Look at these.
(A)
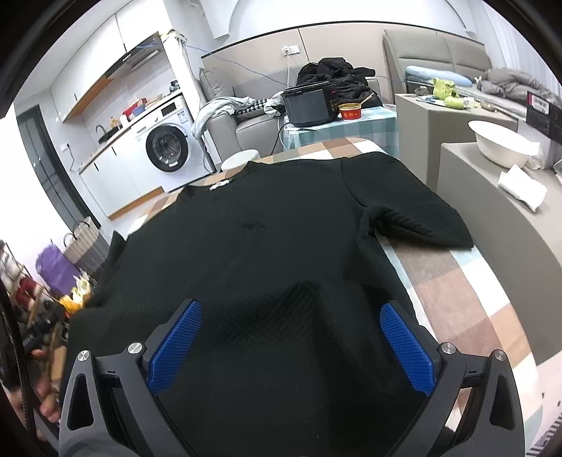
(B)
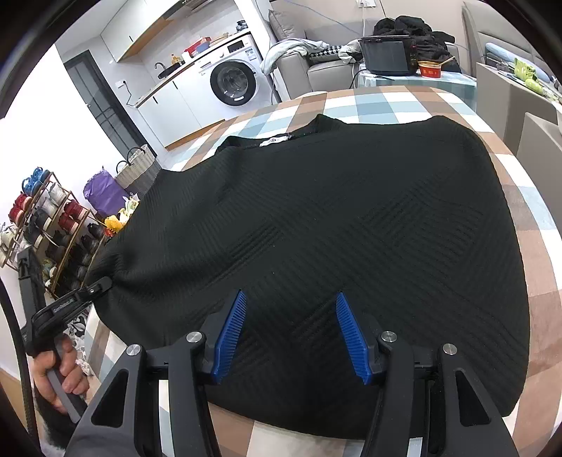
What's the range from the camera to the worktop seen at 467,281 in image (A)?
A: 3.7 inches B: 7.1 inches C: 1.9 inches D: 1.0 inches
B: 7.1 inches
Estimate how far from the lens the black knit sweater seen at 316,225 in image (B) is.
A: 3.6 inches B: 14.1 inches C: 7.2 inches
C: 7.2 inches
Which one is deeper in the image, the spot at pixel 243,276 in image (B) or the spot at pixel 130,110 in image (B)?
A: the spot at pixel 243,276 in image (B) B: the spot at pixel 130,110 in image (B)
B: the spot at pixel 130,110 in image (B)
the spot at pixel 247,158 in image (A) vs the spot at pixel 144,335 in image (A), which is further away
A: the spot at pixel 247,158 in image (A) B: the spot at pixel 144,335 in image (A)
A: the spot at pixel 247,158 in image (A)
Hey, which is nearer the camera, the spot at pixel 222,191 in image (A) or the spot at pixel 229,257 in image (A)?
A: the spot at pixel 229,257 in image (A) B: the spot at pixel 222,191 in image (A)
A: the spot at pixel 229,257 in image (A)
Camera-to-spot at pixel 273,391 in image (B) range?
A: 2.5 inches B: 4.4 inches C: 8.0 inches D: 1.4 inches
B: 4.4 inches
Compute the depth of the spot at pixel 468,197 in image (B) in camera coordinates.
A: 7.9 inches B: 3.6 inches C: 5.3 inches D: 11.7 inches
C: 5.3 inches
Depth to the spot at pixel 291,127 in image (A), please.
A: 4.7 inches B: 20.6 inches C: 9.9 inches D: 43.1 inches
D: 43.1 inches
